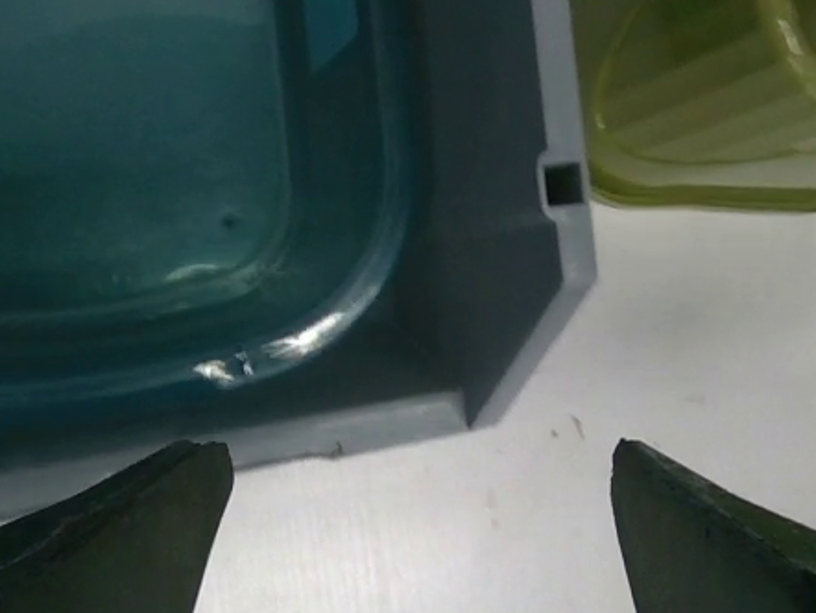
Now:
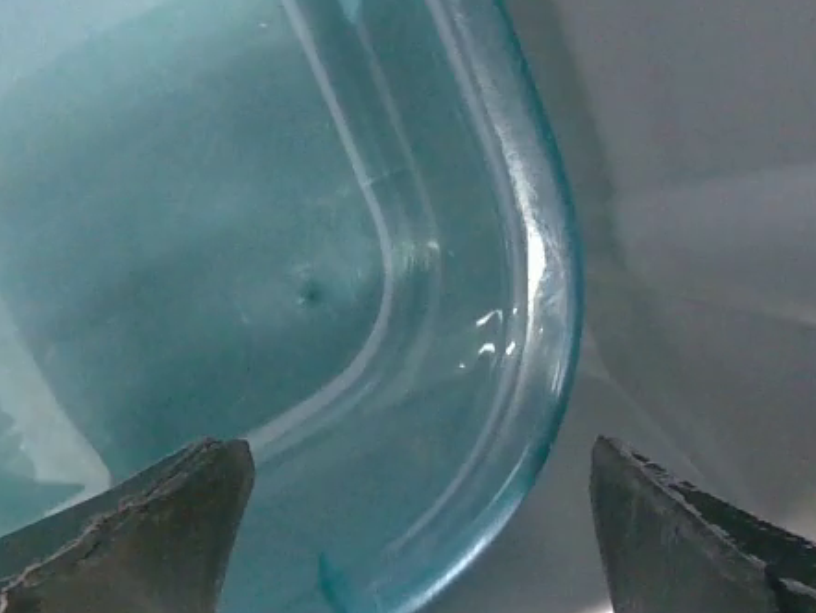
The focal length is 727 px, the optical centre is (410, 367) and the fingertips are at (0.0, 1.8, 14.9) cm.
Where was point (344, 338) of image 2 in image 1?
[241, 255]
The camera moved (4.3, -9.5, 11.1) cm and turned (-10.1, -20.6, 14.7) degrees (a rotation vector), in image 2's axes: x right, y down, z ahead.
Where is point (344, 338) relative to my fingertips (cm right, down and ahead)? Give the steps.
Same point in image 1: (241, 255)
Lens distortion: small
Without the rotation = (241, 255) rotated by (10.1, 20.6, -14.7) degrees = (462, 138)
Disparity in y = 138 - 338 = -200 px
Pixels from centre = 138 - 367 = -229 px
Depth = (focal length * move down - pixels from centre * move ahead) / disparity = (727 * (-9.5) - (-229) * 11.1) / (-200) = (-6906.5 - (-2541.9)) / (-200) = -4364.6 / (-200) = 21.8 cm
Right of the camera = (x - centre x) * depth / focal length = (344 - 410) * 21.8 / 727 = -2.0 cm
Down from the camera = (y - centre y) * depth / focal length = (338 - 367) * 21.8 / 727 = -0.9 cm
Offset = (right, down, depth) - fingertips = (-2.0, -0.9, 21.8) - (0.0, 1.8, 14.9) = (-2.0, -2.7, 6.9) cm
Between the fingers? no
